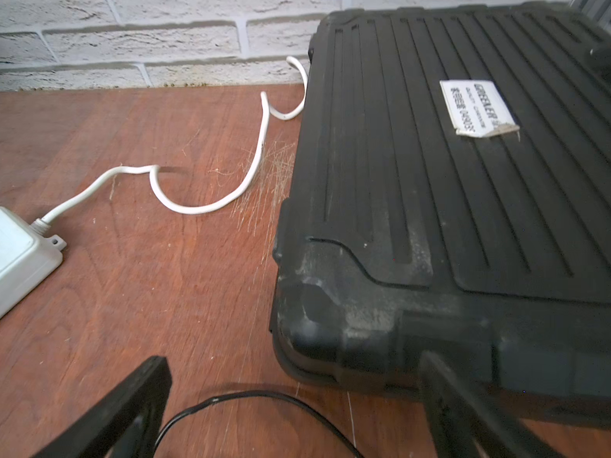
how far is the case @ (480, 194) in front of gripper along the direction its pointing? approx. 7.1 cm
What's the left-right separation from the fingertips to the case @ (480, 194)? right by 9.7 cm
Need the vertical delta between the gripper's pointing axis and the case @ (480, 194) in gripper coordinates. up by 3.8 cm
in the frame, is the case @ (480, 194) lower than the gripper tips no
